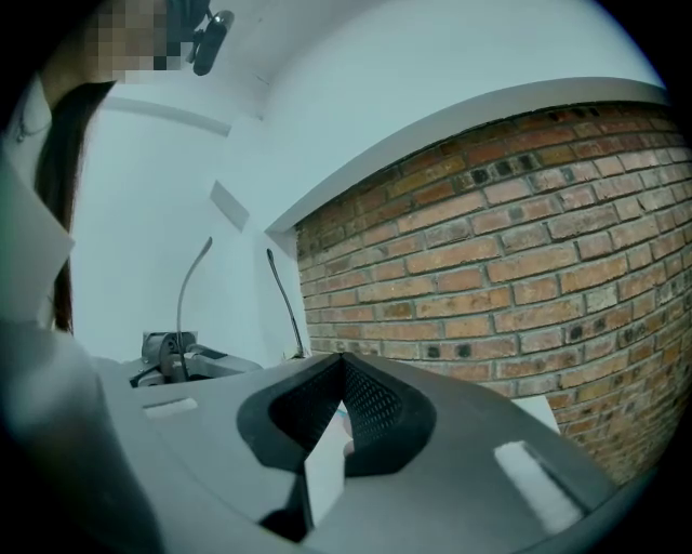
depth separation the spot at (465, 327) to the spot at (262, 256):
31.8 centimetres.
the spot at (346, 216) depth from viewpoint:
56.7 centimetres.
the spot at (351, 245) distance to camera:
55.0 centimetres.
